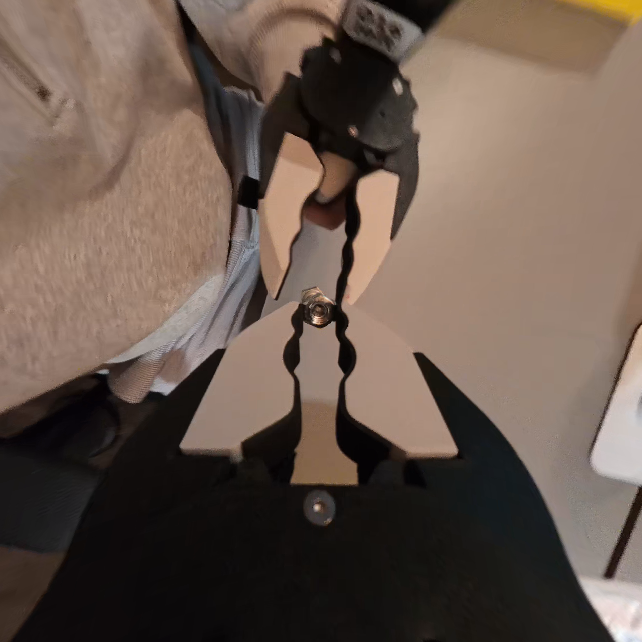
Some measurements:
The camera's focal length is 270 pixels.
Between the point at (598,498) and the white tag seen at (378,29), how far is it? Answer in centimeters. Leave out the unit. 59.8
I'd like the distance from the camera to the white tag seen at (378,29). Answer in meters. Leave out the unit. 0.140
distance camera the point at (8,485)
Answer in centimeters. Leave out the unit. 26.0
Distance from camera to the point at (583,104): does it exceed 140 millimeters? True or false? True.
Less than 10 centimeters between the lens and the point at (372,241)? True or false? False.
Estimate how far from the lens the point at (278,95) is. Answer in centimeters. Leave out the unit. 15.2
